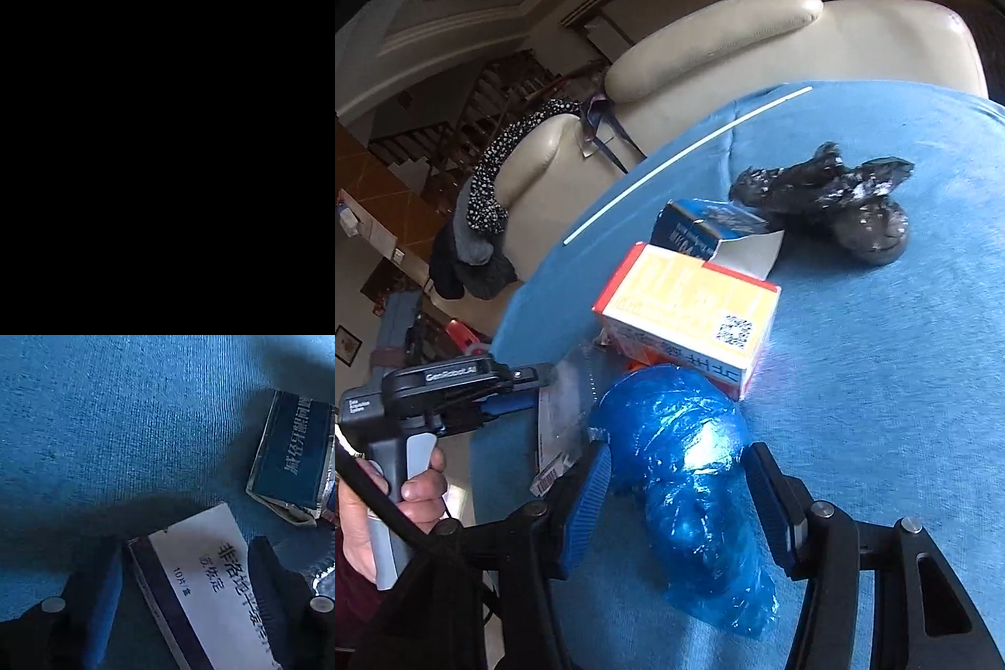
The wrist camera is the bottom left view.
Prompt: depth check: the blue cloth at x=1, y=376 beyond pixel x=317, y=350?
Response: No

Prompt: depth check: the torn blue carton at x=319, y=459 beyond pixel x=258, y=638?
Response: Yes

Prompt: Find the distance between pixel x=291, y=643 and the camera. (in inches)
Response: Estimated at 2.8 inches.

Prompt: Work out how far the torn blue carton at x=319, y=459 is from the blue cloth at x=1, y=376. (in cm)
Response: They're about 14.1 centimeters apart.

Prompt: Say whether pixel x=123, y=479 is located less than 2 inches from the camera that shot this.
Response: No

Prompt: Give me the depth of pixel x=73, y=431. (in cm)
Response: 11.6 centimeters from the camera.

